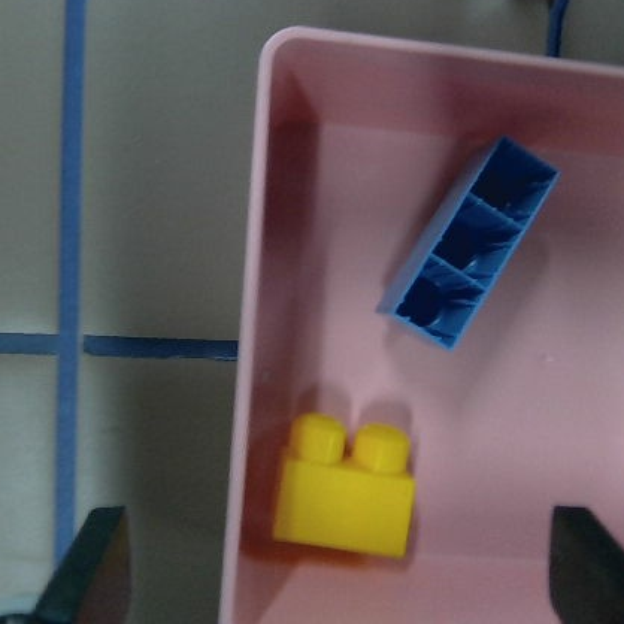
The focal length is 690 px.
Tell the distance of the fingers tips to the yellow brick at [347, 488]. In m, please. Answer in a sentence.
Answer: Right now, the yellow brick at [347, 488] is 0.169 meters from the gripper tips.
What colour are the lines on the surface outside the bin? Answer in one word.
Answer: Blue
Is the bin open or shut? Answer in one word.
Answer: Open
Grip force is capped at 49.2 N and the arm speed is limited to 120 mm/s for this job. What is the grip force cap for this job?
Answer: 49.2 N
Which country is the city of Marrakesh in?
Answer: Morocco
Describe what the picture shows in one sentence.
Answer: A pink bin holding a yellow toy brick and a blue toy brick sits on a pale surface marked with blue lines, with dark gripper fingers at the lower edges.
